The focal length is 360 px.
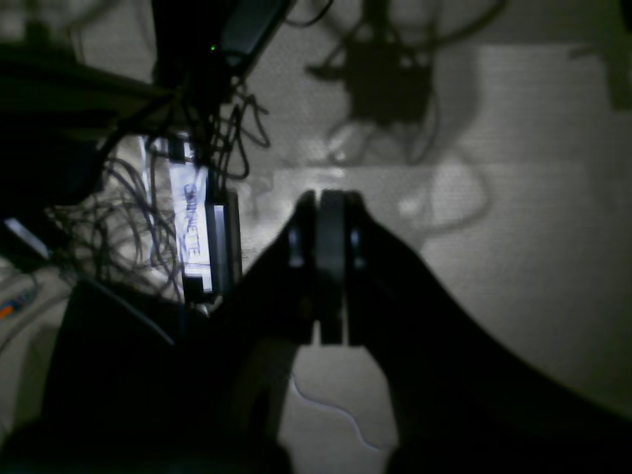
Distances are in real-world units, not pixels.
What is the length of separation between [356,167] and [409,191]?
66 mm

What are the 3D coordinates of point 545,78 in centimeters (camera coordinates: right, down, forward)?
(24.5, -16.9, 36.9)

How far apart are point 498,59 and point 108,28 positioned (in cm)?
39.6

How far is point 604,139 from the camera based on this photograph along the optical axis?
0.389 m

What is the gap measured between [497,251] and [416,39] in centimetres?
25.4

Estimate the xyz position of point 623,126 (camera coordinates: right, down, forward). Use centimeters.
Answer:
(34.9, -12.5, 38.6)

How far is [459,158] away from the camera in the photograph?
389mm

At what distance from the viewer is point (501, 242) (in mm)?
418

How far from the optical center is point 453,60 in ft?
1.187

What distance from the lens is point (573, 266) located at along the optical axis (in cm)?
43.0

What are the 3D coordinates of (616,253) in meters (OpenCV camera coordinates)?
(0.378, 0.021, 0.429)

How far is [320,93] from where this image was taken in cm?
36.8

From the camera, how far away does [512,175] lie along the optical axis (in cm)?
39.6

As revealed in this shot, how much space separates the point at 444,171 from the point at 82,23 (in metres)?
0.401

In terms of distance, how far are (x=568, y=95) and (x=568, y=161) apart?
7.2cm

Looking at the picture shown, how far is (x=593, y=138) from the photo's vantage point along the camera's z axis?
38.8cm

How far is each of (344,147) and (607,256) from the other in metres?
0.360

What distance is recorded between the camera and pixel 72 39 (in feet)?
1.235
